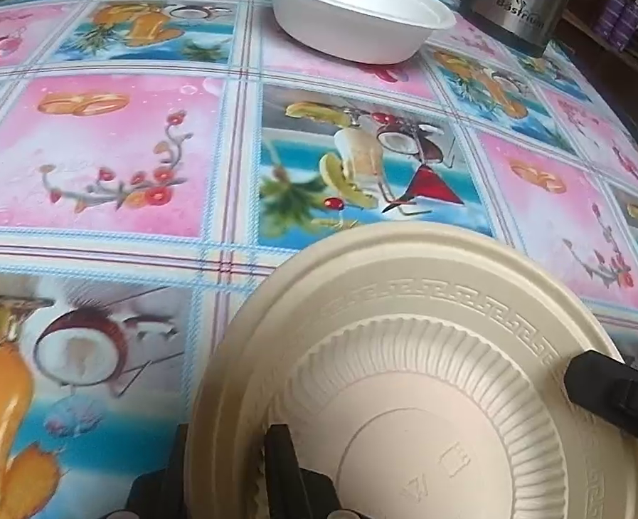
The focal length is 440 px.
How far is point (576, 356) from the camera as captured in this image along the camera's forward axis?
128mm

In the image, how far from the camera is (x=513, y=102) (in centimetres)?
34.5

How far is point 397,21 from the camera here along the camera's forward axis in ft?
0.782

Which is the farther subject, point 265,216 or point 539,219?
point 539,219

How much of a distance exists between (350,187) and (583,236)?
0.164 meters

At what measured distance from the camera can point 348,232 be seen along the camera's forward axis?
12.7cm

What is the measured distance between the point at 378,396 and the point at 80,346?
102 mm

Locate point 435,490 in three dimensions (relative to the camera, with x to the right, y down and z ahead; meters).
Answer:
(0.042, 0.074, 0.128)

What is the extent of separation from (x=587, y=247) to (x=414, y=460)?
0.194 m

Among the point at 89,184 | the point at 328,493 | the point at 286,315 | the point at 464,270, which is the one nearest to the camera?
the point at 328,493

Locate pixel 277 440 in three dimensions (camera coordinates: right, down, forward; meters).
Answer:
(-0.009, 0.043, 0.099)

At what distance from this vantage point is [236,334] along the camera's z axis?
0.100m

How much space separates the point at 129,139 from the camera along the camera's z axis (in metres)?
0.196

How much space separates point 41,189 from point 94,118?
0.185ft

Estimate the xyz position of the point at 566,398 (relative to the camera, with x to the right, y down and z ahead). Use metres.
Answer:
(0.089, 0.043, 0.131)

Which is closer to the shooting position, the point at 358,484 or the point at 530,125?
the point at 358,484

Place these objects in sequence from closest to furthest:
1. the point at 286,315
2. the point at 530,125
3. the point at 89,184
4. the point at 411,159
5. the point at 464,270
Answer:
the point at 286,315 → the point at 464,270 → the point at 89,184 → the point at 411,159 → the point at 530,125

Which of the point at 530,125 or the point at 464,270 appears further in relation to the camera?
the point at 530,125

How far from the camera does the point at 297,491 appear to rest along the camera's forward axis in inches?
3.21

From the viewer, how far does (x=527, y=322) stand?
0.462 ft

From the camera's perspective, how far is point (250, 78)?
0.251 m

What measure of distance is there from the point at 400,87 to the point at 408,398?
0.226 meters

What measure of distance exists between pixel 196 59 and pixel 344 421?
0.234 metres
